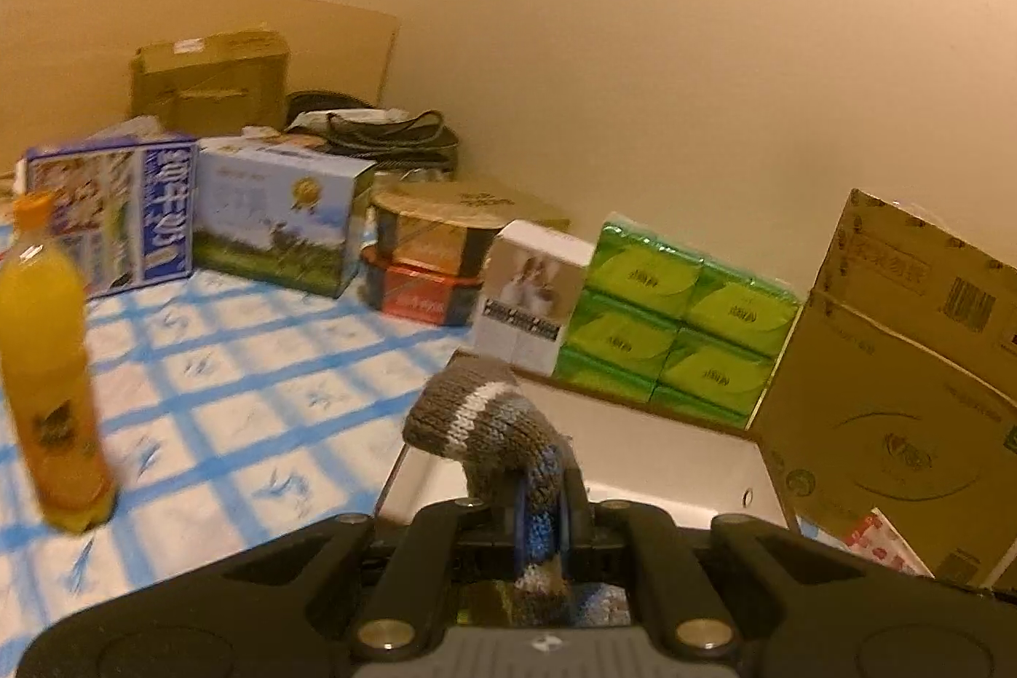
Input: Edge to edge, how wide is the green tissue box seen at [635, 267]? Give it in centimetres. Reply in plain English.
Output: About 8.7 centimetres.
Input: Where along the depth axis is the green tissue box seen at [635, 267], counting from the camera? Give it in centimetres. Reply in plain English.
Output: Roughly 65.1 centimetres from the viewpoint.
Input: is the green tissue pack seen at [627, 336] over 10 centimetres wide
Output: Nope.
Input: What is the depth value of the green tissue pack seen at [627, 336]? Give it in centimetres. Reply in plain English.
Output: Depth: 67.7 centimetres.
Input: From end to end, how long is the green tissue pack seen at [627, 336]? Give it in centimetres. Reply in plain English.
Output: Probably 12.7 centimetres.
